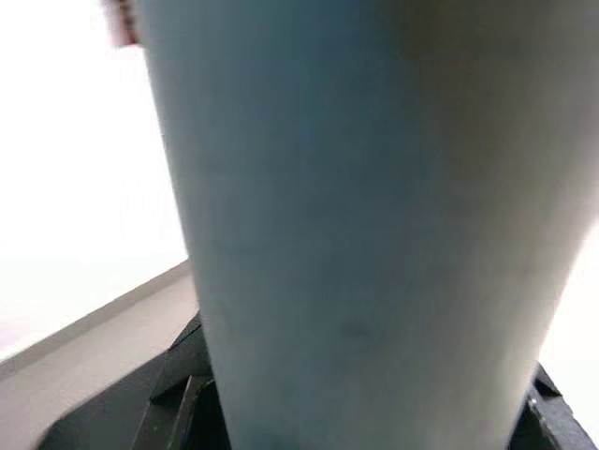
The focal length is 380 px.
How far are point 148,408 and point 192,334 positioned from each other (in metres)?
0.02

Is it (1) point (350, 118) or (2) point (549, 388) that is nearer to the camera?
(1) point (350, 118)

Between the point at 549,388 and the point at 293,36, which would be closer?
the point at 293,36

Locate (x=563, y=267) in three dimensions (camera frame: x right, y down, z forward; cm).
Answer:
(3.8, 0.7, 5.4)

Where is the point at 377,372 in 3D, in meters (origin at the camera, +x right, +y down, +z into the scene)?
(0.012, 0.022, 0.054)

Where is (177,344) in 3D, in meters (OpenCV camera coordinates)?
(-0.025, 0.026, 0.078)

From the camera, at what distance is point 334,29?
0.04 m

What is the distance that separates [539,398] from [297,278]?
5.0 centimetres

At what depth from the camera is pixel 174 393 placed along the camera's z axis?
66 millimetres

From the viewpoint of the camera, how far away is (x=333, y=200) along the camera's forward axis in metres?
0.04

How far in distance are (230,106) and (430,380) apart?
47 mm

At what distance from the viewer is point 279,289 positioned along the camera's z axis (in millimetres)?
51

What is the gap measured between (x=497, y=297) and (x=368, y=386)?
22mm

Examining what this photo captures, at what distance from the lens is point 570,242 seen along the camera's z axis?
0.05 m

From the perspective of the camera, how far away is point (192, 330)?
0.266ft

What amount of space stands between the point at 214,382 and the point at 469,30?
63 mm

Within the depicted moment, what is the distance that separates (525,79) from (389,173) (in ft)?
0.06

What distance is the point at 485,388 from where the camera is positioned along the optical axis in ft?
0.20

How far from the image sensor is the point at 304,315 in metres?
0.05

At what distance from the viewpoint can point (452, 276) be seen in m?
0.05
